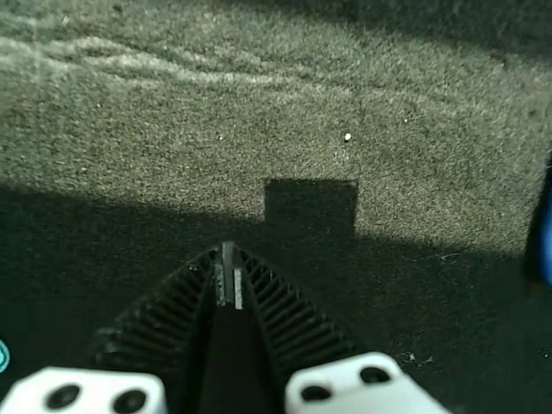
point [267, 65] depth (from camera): 5.4 inches
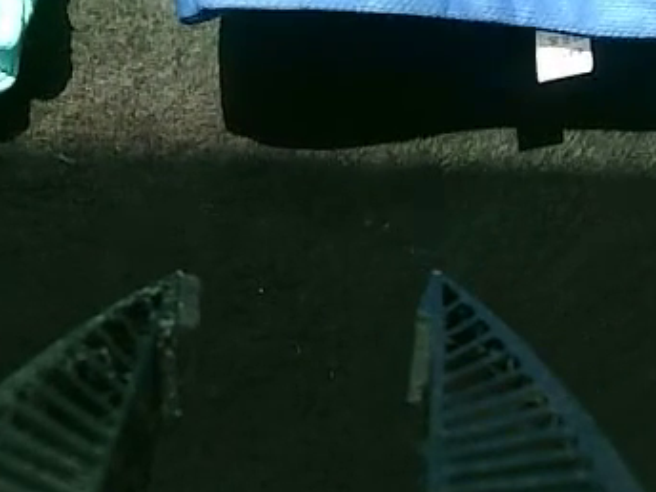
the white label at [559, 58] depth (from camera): 8.7 inches
